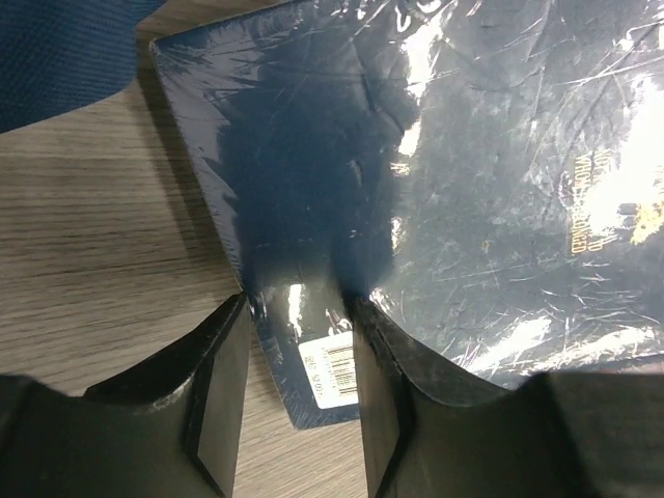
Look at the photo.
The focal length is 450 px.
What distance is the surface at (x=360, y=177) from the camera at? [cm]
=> 13.9 cm
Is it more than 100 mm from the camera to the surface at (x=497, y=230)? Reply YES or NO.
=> YES
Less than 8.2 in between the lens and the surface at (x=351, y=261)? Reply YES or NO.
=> YES
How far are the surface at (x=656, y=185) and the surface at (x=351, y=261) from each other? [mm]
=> 104 mm
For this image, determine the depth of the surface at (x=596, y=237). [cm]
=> 15.7 cm
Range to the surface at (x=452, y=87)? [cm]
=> 13.2 cm
